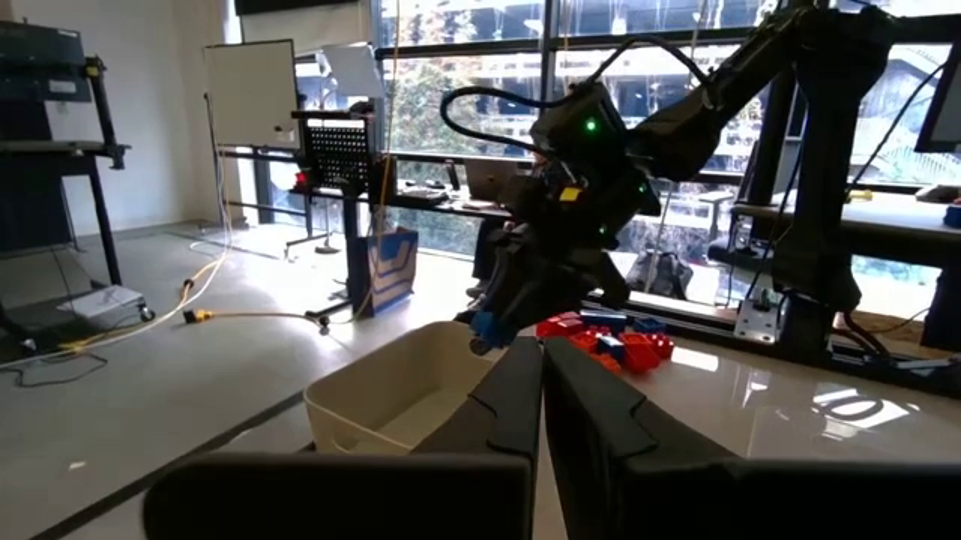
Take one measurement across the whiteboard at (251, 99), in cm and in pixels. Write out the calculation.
Real span ≈ 76.1 cm
Opposite edges: (247, 44), (256, 146)
Apparent span = √((256 - 247)² + (146 - 44)²) = 102 px
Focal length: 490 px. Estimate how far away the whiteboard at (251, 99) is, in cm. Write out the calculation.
Distance from the camera = focal length · real span / apparent span = 490 · 76.1 / 102 = 365.6 cm
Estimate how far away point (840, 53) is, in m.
0.493
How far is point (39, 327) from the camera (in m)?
2.458
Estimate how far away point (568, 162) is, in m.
0.437
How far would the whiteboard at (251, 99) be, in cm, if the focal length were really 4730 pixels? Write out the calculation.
Distance from the camera = focal length · real span / apparent span = 4730 · 76.1 / 102 = 3529.0 cm
